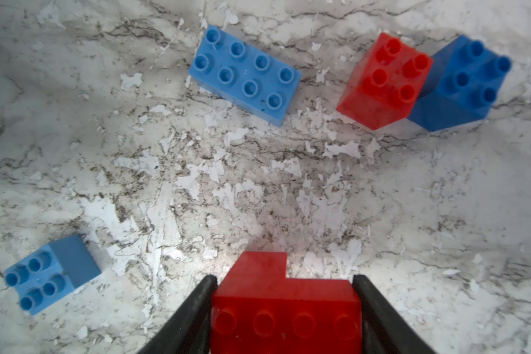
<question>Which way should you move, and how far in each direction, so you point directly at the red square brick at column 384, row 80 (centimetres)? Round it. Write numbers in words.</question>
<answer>five centimetres right, eight centimetres up</answer>
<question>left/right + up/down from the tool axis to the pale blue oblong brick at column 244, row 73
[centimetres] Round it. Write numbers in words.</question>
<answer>two centimetres left, nine centimetres up</answer>
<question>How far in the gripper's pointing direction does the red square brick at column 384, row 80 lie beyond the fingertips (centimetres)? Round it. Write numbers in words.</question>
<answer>five centimetres</answer>
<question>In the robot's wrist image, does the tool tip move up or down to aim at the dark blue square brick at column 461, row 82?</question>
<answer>up</answer>
